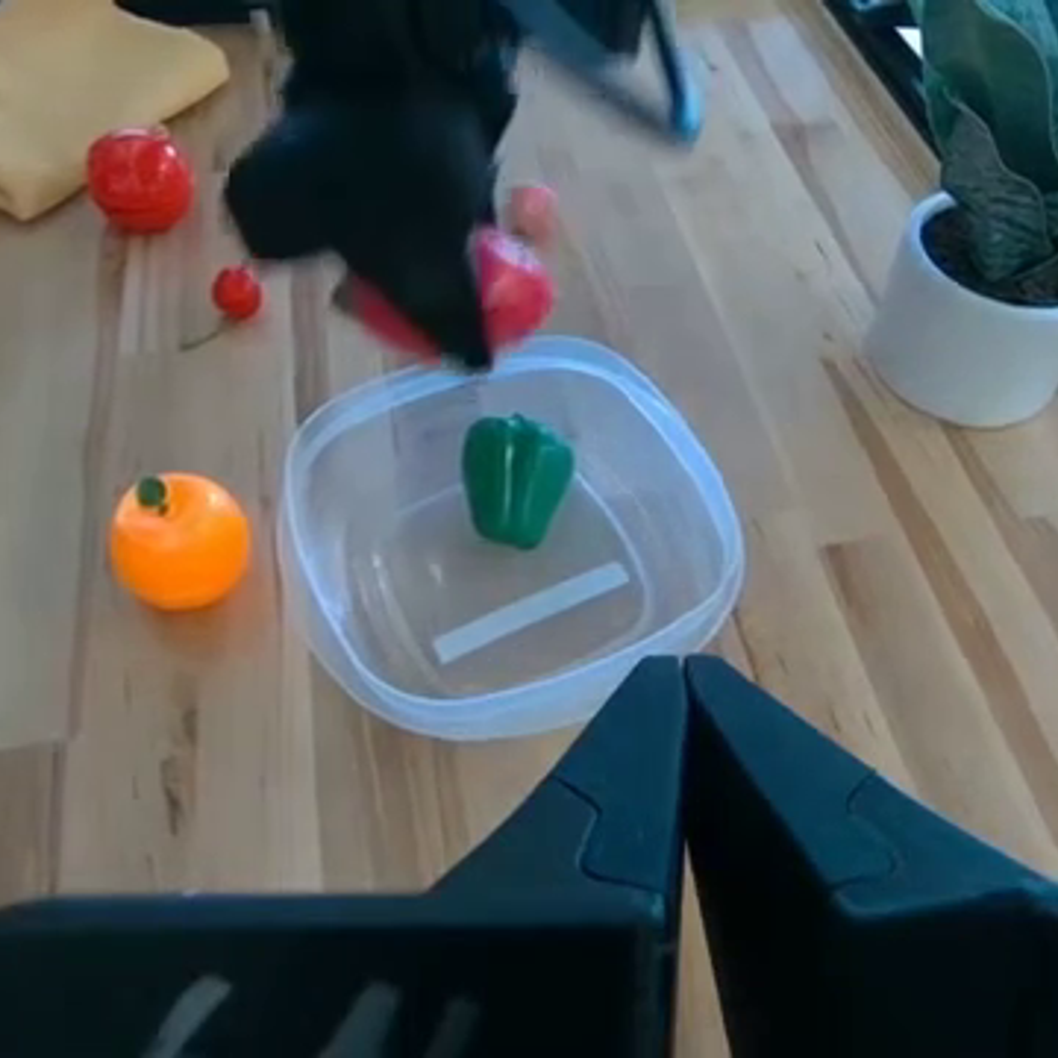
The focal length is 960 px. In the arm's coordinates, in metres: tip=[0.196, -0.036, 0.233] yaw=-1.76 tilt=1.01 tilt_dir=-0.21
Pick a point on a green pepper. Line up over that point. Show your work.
Green pepper: at (518, 459)
Going straight down, the gripper lands at: (599, 1053)
Error right in the picture ≈ -0.035 m
Error up in the picture ≈ 0.213 m
Picture right, in the arm's axes = (cos(yaw), sin(yaw)) = (cos(-1.76), sin(-1.76)) = (-0.188, -0.982)
Picture up, in the arm's axes = (-sin(yaw), cos(yaw)) = (0.982, -0.188)
Move = error right × picture right + error up × picture up = -0.035 × (-0.188, -0.982) + 0.213 × (0.982, -0.188) = (0.216, -0.006) m
Goal = tip + move = (0.196, -0.036) + (0.216, -0.006) = (0.412, -0.042) m
Length of the move = √(0.216² + (-0.006)²) = 0.216 m
Already lined up (within 0.02 m)? 0.216 ≥ 0.02, so no
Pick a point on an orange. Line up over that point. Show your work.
Orange: at (180, 524)
Going straight down, the gripper lands at: (599, 1053)
Error right in the picture ≈ -0.166 m
Error up in the picture ≈ 0.176 m
Picture right, in the arm's axes = (cos(yaw), sin(yaw)) = (cos(-1.76), sin(-1.76)) = (-0.188, -0.982)
Picture up, in the arm's axes = (-sin(yaw), cos(yaw)) = (0.982, -0.188)
Move = error right × picture right + error up × picture up = -0.166 × (-0.188, -0.982) + 0.176 × (0.982, -0.188) = (0.204, 0.130) m
Goal = tip + move = (0.196, -0.036) + (0.204, 0.130) = (0.400, 0.094) m
Length of the move = √(0.204² + 0.130²) = 0.242 m
Already lined up (within 0.02 m)? 0.242 ≥ 0.02, so no
